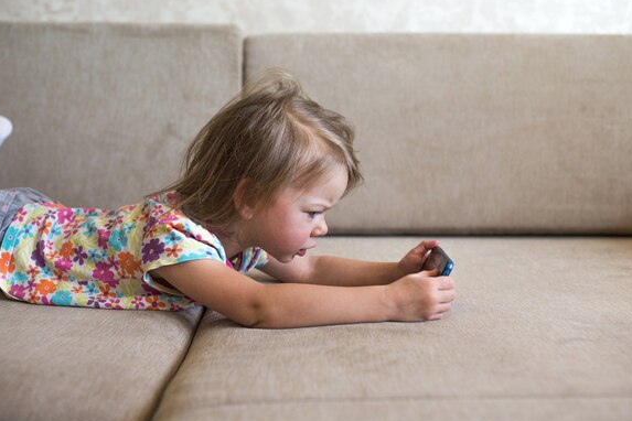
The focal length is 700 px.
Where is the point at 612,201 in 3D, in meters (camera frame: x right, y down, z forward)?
(0.73, -0.02, 1.74)

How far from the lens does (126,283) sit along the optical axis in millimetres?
1226

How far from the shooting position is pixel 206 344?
1.01 metres

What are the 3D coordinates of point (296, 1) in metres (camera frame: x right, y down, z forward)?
(-0.06, -0.62, 2.07)

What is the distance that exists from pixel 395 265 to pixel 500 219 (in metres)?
0.56

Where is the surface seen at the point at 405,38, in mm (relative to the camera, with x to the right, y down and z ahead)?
(224, -434, 1762)

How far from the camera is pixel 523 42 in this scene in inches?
69.3

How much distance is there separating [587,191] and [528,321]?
0.79 meters

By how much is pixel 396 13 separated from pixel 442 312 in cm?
125

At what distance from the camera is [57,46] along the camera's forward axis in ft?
5.60

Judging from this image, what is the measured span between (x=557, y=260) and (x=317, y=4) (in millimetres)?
1049

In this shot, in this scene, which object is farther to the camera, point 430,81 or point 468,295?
point 430,81

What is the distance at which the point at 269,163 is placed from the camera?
1.15 meters

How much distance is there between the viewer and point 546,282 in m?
1.30

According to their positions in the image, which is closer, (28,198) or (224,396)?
(224,396)

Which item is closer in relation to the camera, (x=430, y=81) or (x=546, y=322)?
(x=546, y=322)

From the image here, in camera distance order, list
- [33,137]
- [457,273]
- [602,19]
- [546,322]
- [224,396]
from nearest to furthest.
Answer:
[224,396]
[546,322]
[457,273]
[33,137]
[602,19]

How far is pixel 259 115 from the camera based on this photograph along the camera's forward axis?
1.18 metres

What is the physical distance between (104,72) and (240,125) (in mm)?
677

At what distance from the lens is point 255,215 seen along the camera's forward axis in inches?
46.5

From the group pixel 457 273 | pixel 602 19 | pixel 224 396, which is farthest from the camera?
pixel 602 19

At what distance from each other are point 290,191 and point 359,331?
0.27 meters

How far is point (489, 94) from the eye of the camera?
174 cm
